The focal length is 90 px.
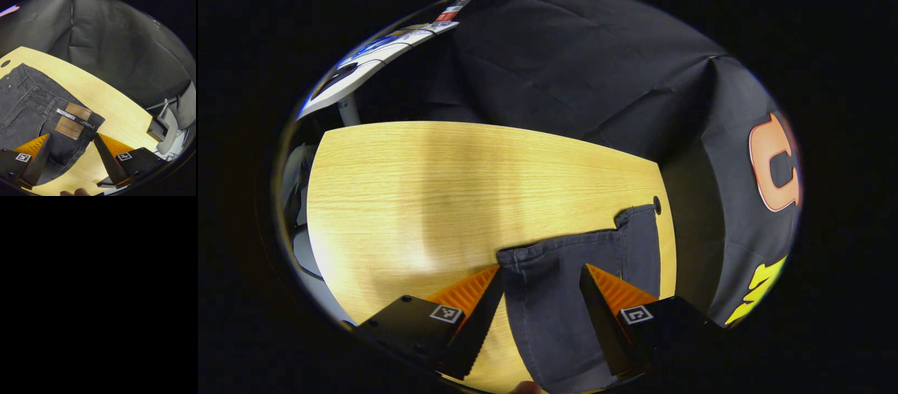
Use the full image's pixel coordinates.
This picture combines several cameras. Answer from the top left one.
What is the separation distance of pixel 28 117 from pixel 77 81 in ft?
0.45

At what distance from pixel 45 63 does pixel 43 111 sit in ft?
0.58

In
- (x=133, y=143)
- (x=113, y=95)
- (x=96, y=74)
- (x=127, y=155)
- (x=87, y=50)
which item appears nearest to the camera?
(x=127, y=155)

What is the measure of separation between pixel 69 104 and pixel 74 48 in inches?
25.45

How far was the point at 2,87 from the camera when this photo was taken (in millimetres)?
122

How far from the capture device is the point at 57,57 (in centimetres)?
56.2

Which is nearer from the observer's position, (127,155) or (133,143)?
(127,155)

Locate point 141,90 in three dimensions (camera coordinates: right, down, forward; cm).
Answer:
(47.1, -8.9, 85.9)

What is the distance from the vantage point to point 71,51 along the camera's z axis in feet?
1.98

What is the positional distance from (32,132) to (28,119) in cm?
2.8

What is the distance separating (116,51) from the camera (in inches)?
22.62

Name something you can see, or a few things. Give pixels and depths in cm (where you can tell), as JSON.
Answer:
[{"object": "table", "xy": [109, 97], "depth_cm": 19.2}, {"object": "grey chair", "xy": [172, 123]}]

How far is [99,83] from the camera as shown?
0.679ft

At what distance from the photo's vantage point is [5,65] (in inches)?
6.56

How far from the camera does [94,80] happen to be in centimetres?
20.8

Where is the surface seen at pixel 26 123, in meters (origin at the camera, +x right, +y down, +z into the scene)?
(-0.119, 0.051, 0.107)

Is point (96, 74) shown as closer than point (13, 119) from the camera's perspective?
No

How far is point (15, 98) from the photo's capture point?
121 mm
